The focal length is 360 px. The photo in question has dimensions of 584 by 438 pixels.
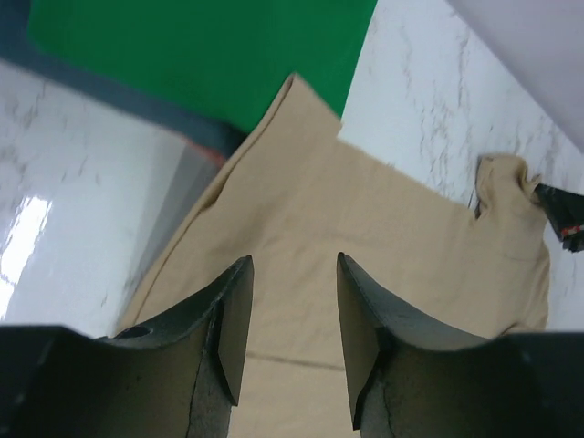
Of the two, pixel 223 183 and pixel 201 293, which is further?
pixel 223 183

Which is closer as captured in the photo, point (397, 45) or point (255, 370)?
point (255, 370)

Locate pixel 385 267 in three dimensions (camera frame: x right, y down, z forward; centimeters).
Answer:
(10.3, 5.5, 41.5)

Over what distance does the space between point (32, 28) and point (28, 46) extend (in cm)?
2.7

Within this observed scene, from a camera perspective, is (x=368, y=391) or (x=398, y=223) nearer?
(x=368, y=391)

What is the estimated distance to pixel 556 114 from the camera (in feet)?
1.877

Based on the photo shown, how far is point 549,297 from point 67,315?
712mm

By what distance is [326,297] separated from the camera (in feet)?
1.237

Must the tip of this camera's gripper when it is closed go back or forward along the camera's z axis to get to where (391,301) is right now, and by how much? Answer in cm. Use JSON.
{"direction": "back", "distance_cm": 5.2}

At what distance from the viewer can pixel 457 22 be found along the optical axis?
44.8 centimetres

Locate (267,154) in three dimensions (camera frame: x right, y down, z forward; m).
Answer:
(-0.022, -0.049, 0.269)

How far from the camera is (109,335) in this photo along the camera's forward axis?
0.905ft

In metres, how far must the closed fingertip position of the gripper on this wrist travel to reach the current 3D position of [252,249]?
0.184

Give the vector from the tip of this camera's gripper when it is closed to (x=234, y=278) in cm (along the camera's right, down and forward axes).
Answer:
(-1.9, 0.0, -3.3)

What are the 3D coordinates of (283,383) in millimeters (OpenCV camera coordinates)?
(-14, 164, 358)

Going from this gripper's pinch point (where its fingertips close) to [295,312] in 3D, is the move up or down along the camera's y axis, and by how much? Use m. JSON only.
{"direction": "down", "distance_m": 0.074}

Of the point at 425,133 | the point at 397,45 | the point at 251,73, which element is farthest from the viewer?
the point at 425,133

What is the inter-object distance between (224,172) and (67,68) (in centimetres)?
11.3

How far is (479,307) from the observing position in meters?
0.515

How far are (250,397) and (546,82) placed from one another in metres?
0.581

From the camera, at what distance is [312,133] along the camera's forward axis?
28.4 cm

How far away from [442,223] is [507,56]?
259 millimetres

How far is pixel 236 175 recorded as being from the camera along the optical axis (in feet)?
0.860

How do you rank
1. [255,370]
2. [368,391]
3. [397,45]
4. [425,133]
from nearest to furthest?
[368,391] < [255,370] < [397,45] < [425,133]

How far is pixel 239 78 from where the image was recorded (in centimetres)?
23.9

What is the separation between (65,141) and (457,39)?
45.4 centimetres

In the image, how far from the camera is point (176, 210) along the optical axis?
29.4 cm
